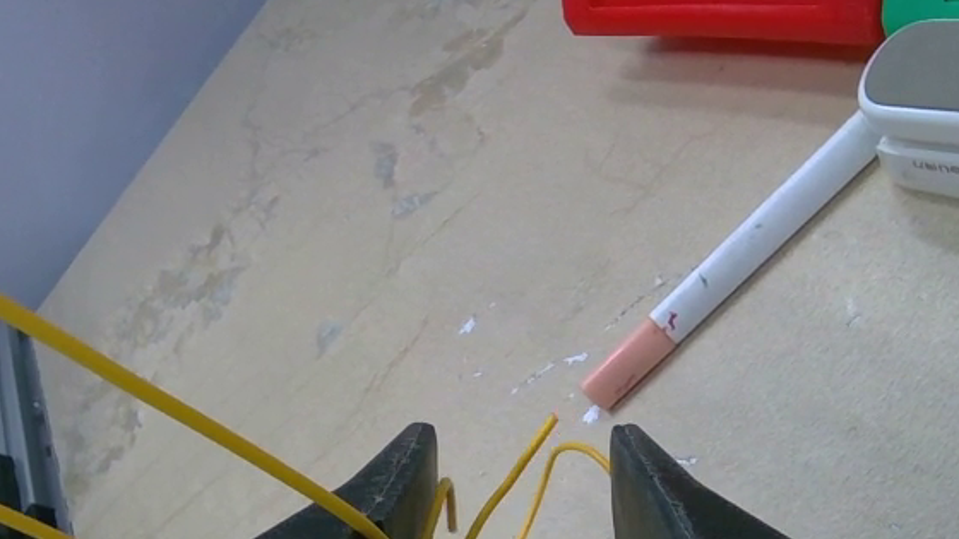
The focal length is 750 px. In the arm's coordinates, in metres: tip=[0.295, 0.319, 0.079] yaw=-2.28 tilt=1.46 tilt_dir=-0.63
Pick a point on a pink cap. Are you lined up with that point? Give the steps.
Pink cap: at (646, 346)
Where the gripper would land, going straight down: (679, 533)
Offset right in the image ≈ 0.001 m
Offset up in the image ≈ 0.055 m
Image right, in the arm's axes = (cos(yaw), sin(yaw)) = (cos(-2.28), sin(-2.28)) = (-0.651, -0.759)
Image up, in the arm's axes = (-sin(yaw), cos(yaw)) = (0.759, -0.651)
Move = offset right × image right + offset up × image up = 0.001 × (-0.651, -0.759) + 0.055 × (0.759, -0.651) = (0.041, -0.037) m
New position = tip + move = (0.295, 0.319) + (0.041, -0.037) = (0.336, 0.282) m
Length of the move = √(0.041² + (-0.037)²) = 0.055 m
Lined up (within 0.02 m)? 0.055 ≥ 0.02, so no
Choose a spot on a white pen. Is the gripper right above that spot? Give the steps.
White pen: at (841, 158)
Where the gripper would land, going straight down: (679, 533)
Offset right in the image ≈ 0.066 m
Offset up in the image ≈ 0.094 m
Image right, in the arm's axes = (cos(yaw), sin(yaw)) = (cos(-2.28), sin(-2.28)) = (-0.651, -0.759)
Image up, in the arm's axes = (-sin(yaw), cos(yaw)) = (0.759, -0.651)
Move = offset right × image right + offset up × image up = 0.066 × (-0.651, -0.759) + 0.094 × (0.759, -0.651) = (0.028, -0.111) m
New position = tip + move = (0.295, 0.319) + (0.028, -0.111) = (0.323, 0.208) m
Length of the move = √(0.028² + (-0.111)²) = 0.114 m
Lined up (within 0.02 m)? 0.114 ≥ 0.02, so no
